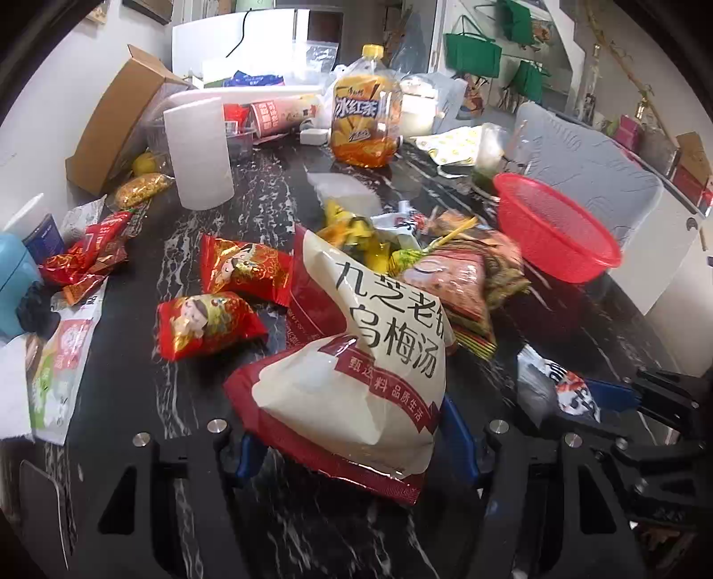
Q: the depth at the spot at pixel (457, 522) (millimetres)? No need to be exact. Answer in JSON.
A: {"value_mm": 95}
Q: hey which is further back, the big white-and-red pouch at pixel (357, 370) or the spot at pixel (263, 270)
Answer in JSON.
A: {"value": "spot at pixel (263, 270)"}
Q: How far from the camera would you say the spot at pixel (340, 444) is (millimetres)? No need to be exact. Answer in JSON.
A: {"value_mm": 70}
